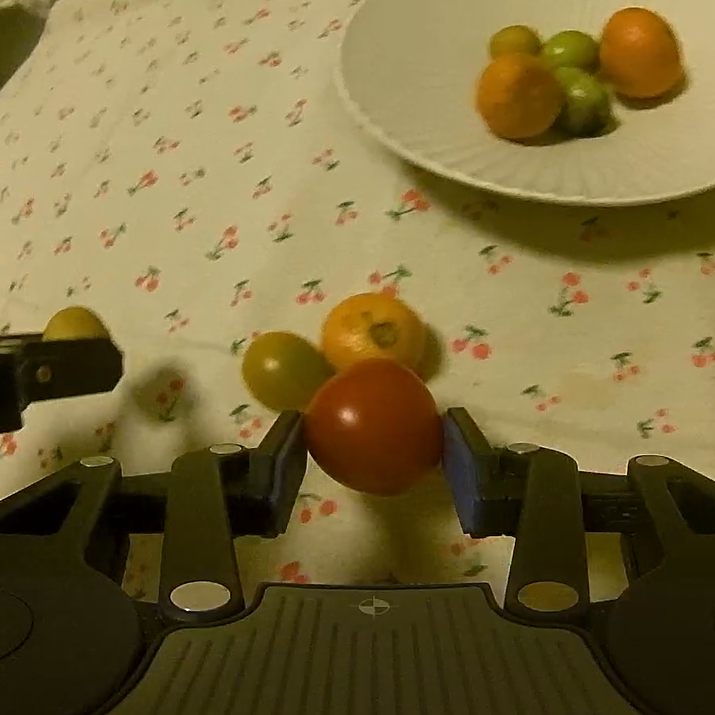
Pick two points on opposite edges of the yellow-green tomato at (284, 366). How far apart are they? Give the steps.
Real size ≈ 2.8 cm
Edge pixels: (256, 400), (306, 340)
Size in the image = √((306 − 256)² + (400 − 340)²) = 78 px
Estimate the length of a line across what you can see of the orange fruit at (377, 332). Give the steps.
Real size ≈ 3.8 cm
Edge pixels: (321, 330), (429, 334)
Size in the image = √((429 − 321)² + (334 − 330)²) = 108 px
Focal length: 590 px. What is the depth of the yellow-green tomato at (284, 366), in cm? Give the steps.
Distance = focal length × real size ÷ size in the image = 590 × 2.8 ÷ 78 = 21.2 cm
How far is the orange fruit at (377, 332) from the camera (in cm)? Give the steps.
Distance = focal length × real size ÷ size in the image = 590 × 3.8 ÷ 108 = 20.8 cm
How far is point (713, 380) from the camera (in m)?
0.187
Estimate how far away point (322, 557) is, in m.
0.181
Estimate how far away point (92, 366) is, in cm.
16.1
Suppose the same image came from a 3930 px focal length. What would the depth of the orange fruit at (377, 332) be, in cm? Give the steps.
Distance = focal length × real size ÷ size in the image = 3930 × 3.8 ÷ 108 = 138.3 cm
